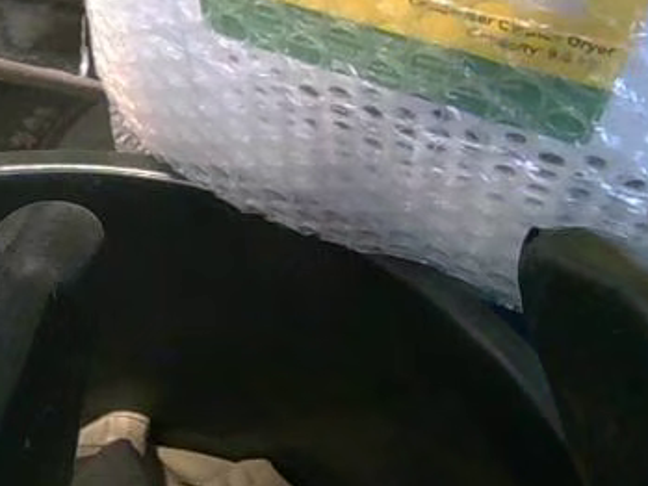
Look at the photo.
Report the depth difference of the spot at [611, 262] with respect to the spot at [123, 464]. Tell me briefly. My estimate is -18.0 centimetres.
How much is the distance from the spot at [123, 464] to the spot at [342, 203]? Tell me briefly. About 13.4 centimetres.
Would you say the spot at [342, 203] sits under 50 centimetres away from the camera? Yep
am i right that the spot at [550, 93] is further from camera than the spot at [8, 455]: Yep
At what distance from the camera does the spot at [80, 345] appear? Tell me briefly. Looks like 8.2 centimetres.
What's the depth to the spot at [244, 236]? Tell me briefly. The depth is 23.4 centimetres.
